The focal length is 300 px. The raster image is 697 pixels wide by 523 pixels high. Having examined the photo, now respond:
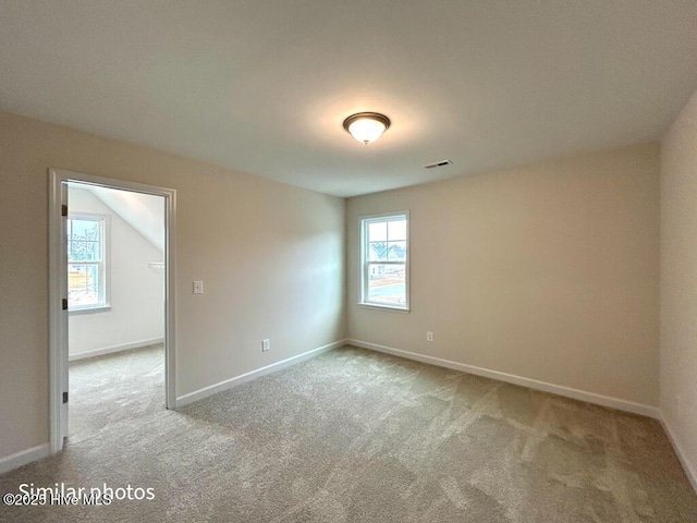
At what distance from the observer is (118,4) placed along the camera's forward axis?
1.18m

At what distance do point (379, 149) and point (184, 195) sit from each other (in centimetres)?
194

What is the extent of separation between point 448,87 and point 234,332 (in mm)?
3053

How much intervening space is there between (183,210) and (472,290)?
3.31 m

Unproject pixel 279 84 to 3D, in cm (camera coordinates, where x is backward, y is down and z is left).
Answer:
(-172, -102, 40)

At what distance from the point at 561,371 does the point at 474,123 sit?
2.61 meters

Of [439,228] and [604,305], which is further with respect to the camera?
[439,228]

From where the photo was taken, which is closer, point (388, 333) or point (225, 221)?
point (225, 221)

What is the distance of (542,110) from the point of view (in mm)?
2014

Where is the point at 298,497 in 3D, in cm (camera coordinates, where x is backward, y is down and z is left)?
(-174, 138, 29)

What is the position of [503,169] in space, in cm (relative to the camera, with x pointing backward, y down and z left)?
(-335, -104, -175)

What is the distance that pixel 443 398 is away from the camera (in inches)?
117

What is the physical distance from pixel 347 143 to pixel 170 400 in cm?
288

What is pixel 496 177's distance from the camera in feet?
11.2

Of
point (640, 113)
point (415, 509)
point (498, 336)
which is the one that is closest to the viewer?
point (415, 509)

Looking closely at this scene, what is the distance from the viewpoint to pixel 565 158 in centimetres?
298

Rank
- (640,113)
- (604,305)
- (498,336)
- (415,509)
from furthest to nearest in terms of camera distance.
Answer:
(498,336)
(604,305)
(640,113)
(415,509)

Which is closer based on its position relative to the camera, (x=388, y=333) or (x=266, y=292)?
(x=266, y=292)

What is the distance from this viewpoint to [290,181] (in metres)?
3.83

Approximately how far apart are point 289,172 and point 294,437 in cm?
267

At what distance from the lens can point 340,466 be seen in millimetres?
1996

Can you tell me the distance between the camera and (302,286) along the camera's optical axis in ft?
13.6

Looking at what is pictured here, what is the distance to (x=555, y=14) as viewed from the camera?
1.23 metres
